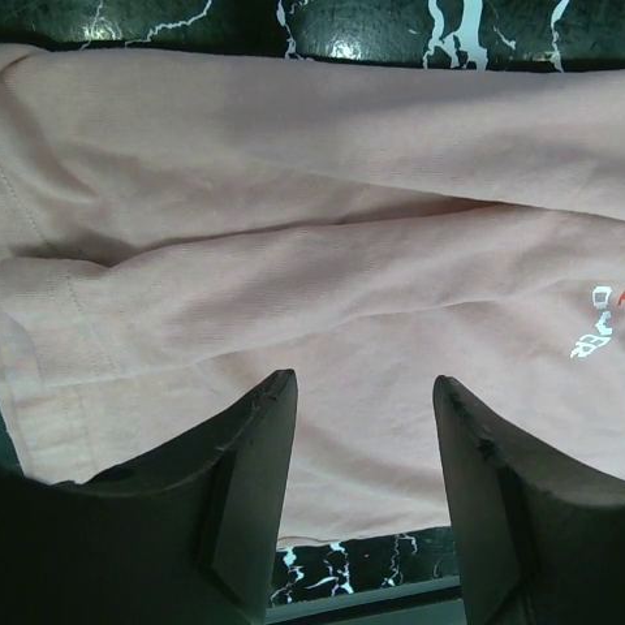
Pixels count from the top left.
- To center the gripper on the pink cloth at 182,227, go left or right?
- Left, I think.
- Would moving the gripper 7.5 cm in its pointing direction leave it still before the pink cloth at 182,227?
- No
